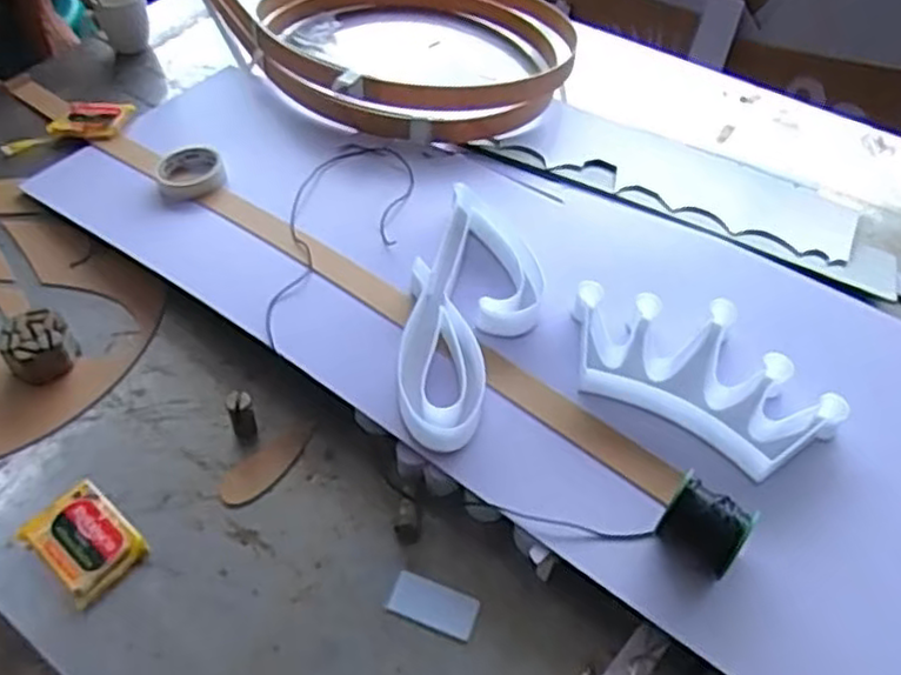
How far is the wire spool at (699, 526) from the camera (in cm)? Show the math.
Edges: (669, 502), (741, 550)
Actual size ≈ 7.8 cm
Apparent size = √((741 − 669)² + (550 − 502)²) = 87 px
Focal length ≈ 790 px
Distance = focal length × actual size ÷ apparent size = 790 × 7.8 ÷ 87 = 70.8 cm
